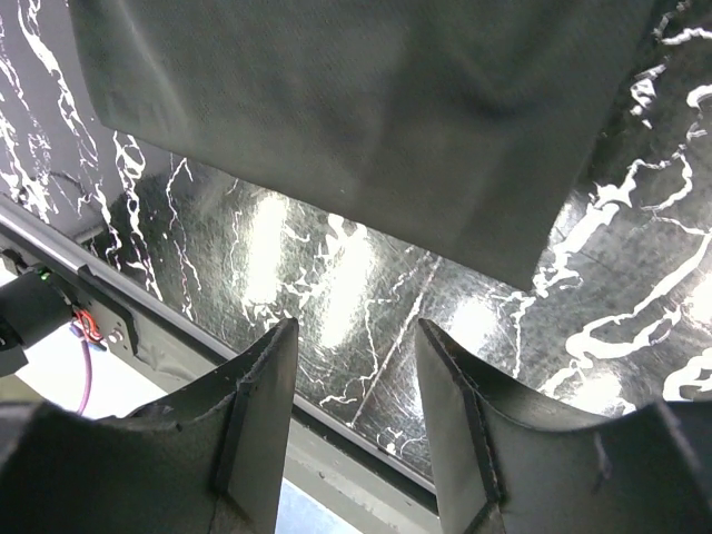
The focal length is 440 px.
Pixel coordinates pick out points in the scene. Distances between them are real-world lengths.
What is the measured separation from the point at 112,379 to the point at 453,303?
51.4cm

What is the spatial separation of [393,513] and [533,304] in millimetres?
268

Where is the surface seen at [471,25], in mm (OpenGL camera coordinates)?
(35, 78, -136)

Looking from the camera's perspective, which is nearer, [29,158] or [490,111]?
[490,111]

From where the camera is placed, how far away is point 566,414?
6.9cm

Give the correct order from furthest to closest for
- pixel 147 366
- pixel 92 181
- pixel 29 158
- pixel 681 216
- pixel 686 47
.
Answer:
pixel 147 366, pixel 29 158, pixel 92 181, pixel 681 216, pixel 686 47

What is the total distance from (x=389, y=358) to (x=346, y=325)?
1.29 inches

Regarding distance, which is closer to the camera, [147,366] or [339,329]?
[339,329]

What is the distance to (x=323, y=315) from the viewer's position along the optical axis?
27.0 cm

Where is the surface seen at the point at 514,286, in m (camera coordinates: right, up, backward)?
(0.067, -0.006, -0.189)

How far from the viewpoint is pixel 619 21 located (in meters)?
0.12

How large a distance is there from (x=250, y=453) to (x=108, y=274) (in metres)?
0.37

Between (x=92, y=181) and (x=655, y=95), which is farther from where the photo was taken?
(x=92, y=181)

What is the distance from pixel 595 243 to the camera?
16.3cm

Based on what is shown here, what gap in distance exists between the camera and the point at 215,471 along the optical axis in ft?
0.22

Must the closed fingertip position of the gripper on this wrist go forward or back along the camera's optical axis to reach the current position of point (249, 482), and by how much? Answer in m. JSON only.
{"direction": "back", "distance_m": 0.063}

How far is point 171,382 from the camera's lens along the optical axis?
1.474 feet

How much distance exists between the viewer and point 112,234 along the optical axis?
0.35 metres

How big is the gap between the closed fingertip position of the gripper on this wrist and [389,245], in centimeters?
7.3

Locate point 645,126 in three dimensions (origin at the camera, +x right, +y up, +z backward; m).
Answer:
(0.090, 0.046, -0.136)

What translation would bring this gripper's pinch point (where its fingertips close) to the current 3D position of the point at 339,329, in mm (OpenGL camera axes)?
(-11, -16, -121)

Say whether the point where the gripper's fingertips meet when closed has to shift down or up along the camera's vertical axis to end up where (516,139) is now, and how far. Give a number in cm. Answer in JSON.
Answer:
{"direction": "up", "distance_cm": 6.5}

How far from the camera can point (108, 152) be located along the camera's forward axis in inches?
11.29

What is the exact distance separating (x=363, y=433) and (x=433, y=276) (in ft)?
0.56

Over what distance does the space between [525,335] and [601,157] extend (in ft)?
0.29

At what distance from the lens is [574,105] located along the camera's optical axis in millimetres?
136

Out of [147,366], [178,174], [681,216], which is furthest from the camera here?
[147,366]
